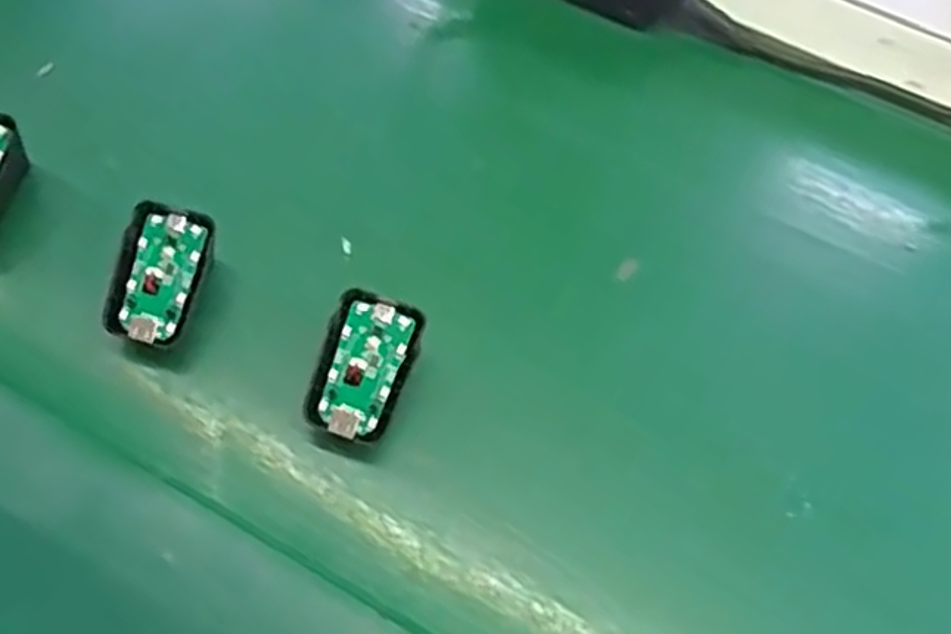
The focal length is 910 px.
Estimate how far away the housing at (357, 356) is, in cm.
43.4
